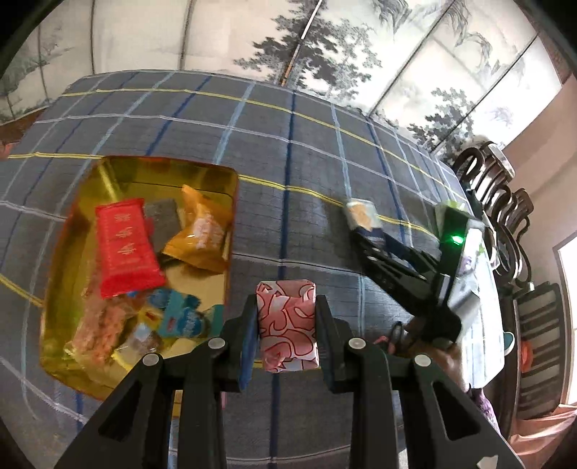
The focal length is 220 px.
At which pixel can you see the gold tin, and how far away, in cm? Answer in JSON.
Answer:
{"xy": [231, 224], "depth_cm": 20.5}

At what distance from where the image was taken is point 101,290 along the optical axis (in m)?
0.13

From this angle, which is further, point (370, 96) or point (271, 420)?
point (370, 96)

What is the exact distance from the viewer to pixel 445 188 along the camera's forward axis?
517 mm

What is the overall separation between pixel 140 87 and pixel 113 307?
46.7cm

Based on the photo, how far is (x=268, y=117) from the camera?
36.5 cm

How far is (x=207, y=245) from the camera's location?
0.624 feet

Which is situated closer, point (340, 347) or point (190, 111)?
point (340, 347)

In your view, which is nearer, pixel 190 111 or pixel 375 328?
pixel 375 328

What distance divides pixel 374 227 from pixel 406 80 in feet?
3.29

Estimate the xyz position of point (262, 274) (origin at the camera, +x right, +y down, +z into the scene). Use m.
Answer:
(-0.026, 0.031, 0.234)

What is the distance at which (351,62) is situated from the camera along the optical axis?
695mm

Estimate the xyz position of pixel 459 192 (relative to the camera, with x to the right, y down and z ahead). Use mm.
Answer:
(571, -174, 559)

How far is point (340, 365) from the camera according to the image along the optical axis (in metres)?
0.07

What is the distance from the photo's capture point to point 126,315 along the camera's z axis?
5.80 inches

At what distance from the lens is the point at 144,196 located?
223 millimetres

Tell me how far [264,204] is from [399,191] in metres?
0.29

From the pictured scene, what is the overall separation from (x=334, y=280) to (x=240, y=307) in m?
0.12

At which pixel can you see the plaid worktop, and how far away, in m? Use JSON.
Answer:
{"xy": [307, 152], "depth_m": 0.350}
